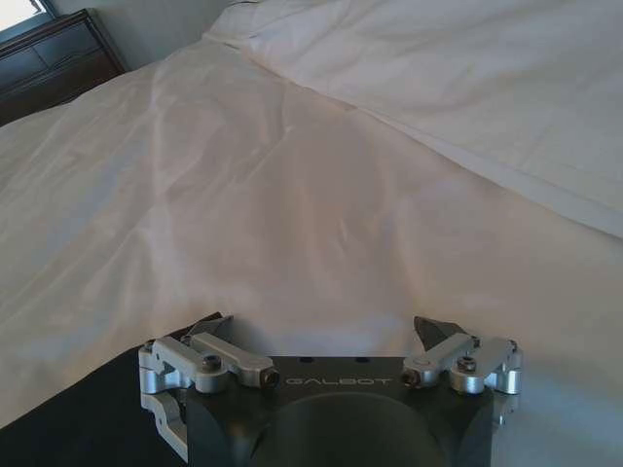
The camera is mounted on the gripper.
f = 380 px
**depth of the spot at (x=169, y=415)
A: 25.3 cm
B: 7.7 cm
C: 13.9 cm**
C

**Which of the spot at (x=563, y=231) and the spot at (x=323, y=396) is at the greater distance from the camera?
A: the spot at (x=323, y=396)
B: the spot at (x=563, y=231)**
B

**what depth is the spot at (x=348, y=125) at
A: 65.8 cm
B: 38.7 cm
C: 190.5 cm
D: 112.0 cm**
B

**Could you estimate how far the spot at (x=195, y=34) is from the camera?
A: 518.7 cm
B: 294.9 cm
C: 167.7 cm**
B

**Please report the distance between the lens and the spot at (x=447, y=95).
A: 76.7 cm
B: 45.9 cm
C: 128.4 cm
D: 27.4 cm**
D

**Report the depth value at the spot at (x=102, y=91).
A: 55.4 cm
B: 109.7 cm**
B

